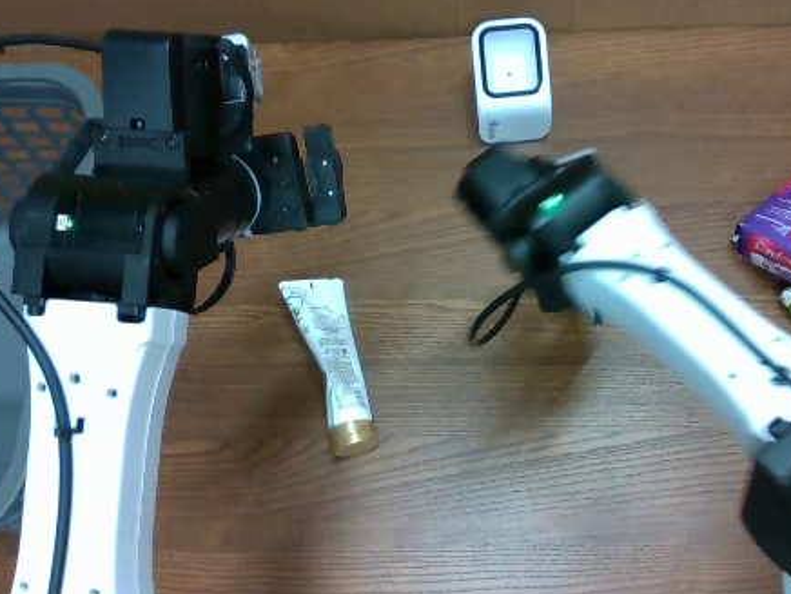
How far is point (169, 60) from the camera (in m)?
0.424
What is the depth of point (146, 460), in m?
0.411
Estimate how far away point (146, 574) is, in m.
0.417
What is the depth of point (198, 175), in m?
0.472
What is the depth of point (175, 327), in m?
0.415
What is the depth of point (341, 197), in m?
0.578
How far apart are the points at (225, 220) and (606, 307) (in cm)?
25.0
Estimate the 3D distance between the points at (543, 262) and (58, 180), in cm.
30.1
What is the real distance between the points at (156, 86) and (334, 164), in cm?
16.3
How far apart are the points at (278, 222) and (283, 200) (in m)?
0.016
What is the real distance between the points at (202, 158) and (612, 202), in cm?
26.1
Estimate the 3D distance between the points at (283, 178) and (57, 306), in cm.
20.4
